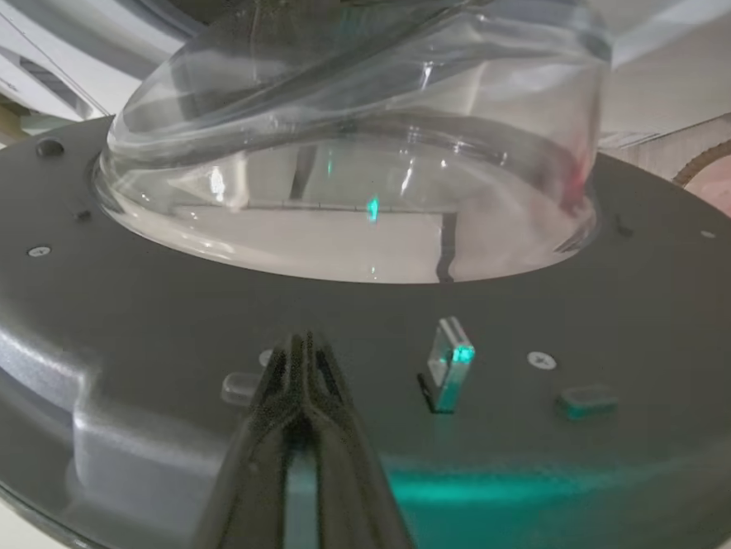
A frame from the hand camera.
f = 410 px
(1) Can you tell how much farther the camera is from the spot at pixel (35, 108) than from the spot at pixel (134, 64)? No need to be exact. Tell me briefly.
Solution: Approximately 7 cm.
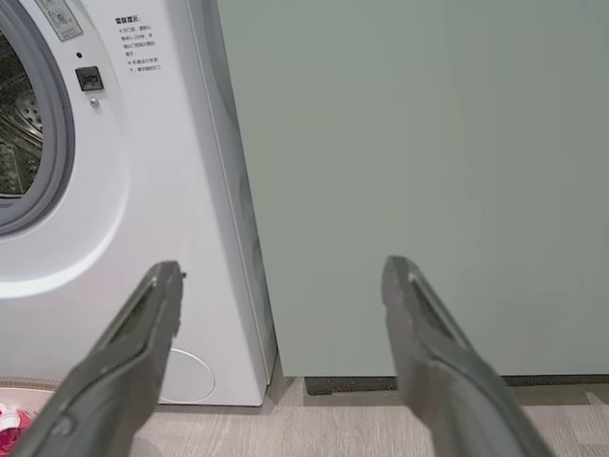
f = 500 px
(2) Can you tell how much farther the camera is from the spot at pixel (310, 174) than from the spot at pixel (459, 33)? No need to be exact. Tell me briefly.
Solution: Approximately 8 cm.
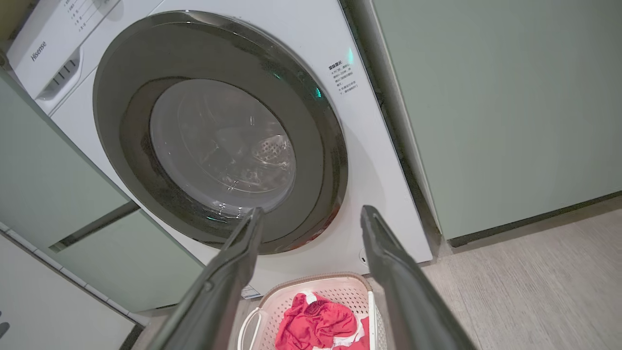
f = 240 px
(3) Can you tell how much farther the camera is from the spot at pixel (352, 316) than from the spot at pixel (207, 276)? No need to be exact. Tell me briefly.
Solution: Approximately 50 cm.
